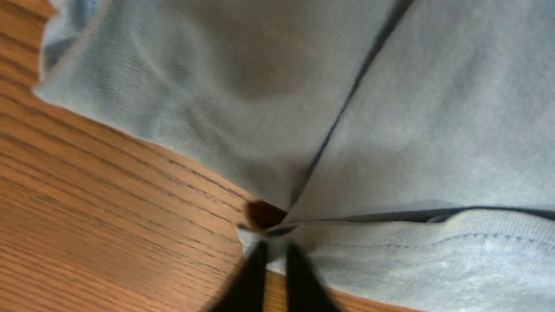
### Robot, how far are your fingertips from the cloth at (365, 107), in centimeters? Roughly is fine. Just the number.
6

